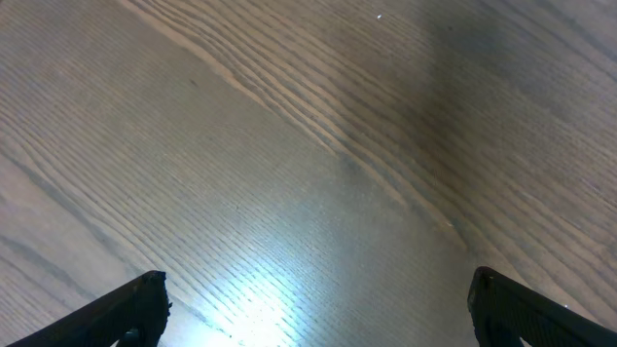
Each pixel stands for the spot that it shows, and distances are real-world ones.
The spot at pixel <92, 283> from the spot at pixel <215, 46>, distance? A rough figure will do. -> 25 cm.
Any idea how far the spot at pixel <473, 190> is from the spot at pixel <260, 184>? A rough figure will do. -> 19 cm.
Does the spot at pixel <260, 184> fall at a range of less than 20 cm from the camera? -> No.
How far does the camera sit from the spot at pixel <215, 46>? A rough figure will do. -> 30 cm.
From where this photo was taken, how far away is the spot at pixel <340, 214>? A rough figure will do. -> 28 cm.
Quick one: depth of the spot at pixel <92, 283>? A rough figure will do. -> 29 cm.
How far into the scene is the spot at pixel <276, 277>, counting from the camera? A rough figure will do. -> 28 cm.
